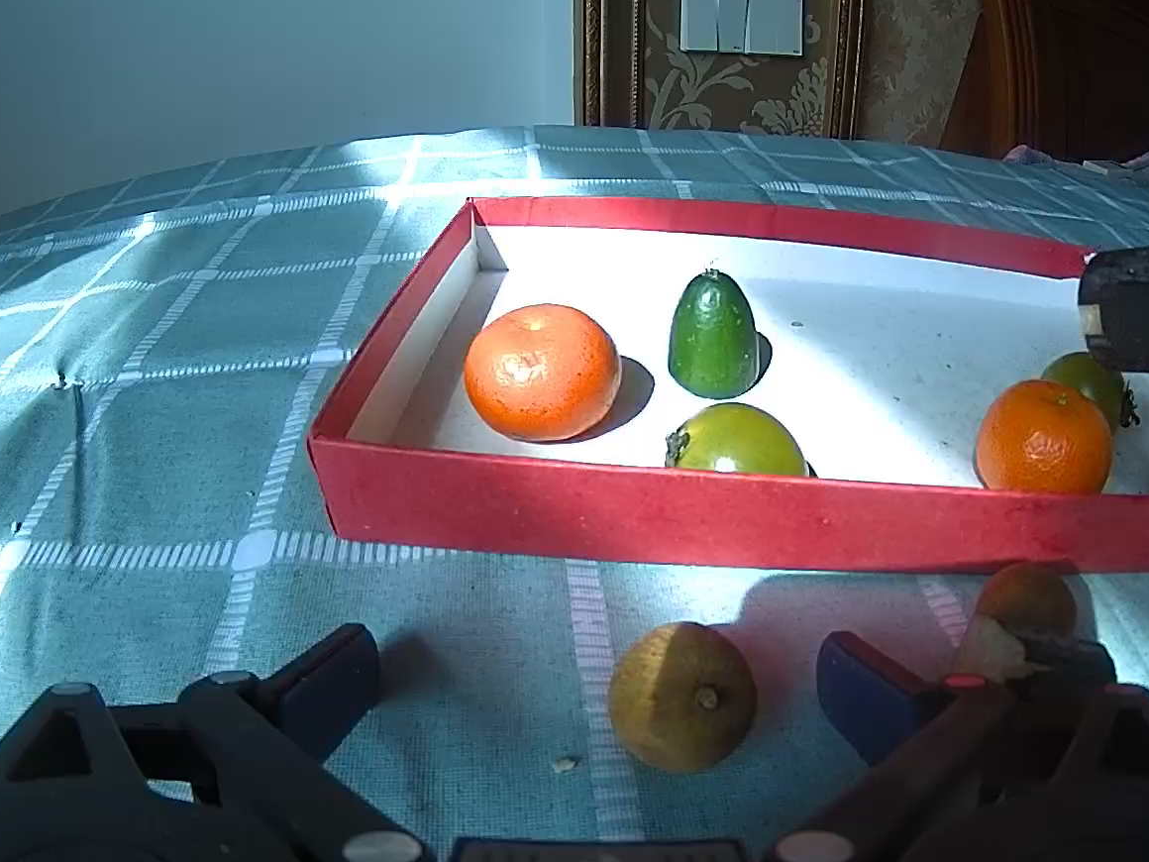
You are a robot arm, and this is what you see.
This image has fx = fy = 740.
Grasp planning: width of the yellowish fruit at (681,693)?

about 2.8 centimeters

For a two-finger grasp, how wide is the orange at (545,367)?

about 4.5 centimeters

nearer the camera? the green avocado at (715,358) or the yellowish fruit at (681,693)

the yellowish fruit

What distance is the cut green fruit at (726,438) from the camera at?

about 17.6 centimeters

